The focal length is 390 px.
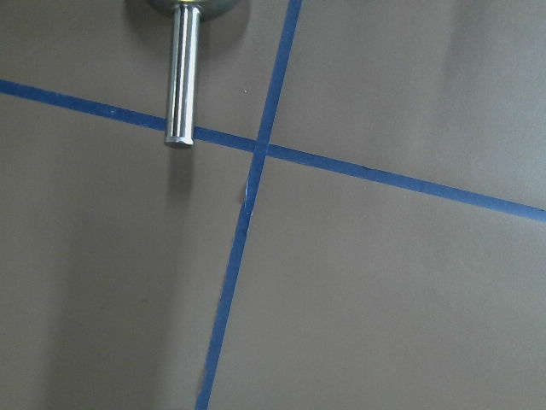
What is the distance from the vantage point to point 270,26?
0.31 m

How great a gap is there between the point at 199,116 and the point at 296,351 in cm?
20.4

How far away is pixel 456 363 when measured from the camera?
0.33 m

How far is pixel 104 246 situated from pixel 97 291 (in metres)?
0.04

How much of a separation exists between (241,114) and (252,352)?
0.626ft

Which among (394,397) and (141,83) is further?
(394,397)

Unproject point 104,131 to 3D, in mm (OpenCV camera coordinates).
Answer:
(-131, -56, 305)

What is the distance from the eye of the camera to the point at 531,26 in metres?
0.33

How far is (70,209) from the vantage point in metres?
0.30

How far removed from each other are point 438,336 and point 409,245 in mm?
81

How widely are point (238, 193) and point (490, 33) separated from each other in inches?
9.82

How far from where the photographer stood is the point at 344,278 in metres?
0.32

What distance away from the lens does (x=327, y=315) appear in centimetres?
32.2

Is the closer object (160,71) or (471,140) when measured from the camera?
(160,71)

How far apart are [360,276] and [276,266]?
69 mm

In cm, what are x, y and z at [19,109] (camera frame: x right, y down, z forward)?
(-19.4, -7.1, 29.9)

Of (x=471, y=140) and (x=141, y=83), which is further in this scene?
(x=471, y=140)

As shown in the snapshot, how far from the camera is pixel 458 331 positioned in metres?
0.33

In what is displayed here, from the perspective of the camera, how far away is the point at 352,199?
32.2 centimetres

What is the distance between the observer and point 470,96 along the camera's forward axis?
0.33 metres

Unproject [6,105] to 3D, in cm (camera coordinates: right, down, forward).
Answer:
(-20.3, -7.5, 29.8)
